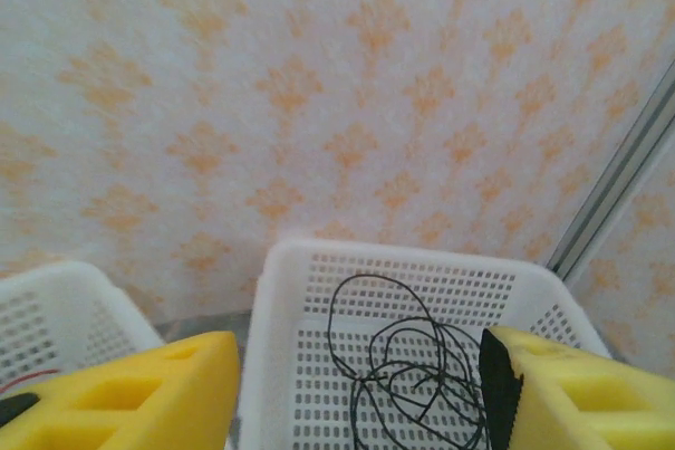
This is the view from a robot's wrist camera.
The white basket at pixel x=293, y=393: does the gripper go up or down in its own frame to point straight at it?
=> The gripper should go down.
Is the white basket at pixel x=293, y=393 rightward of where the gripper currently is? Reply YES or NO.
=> NO
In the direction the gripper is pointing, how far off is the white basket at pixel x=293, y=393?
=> Close to 23.8 centimeters.
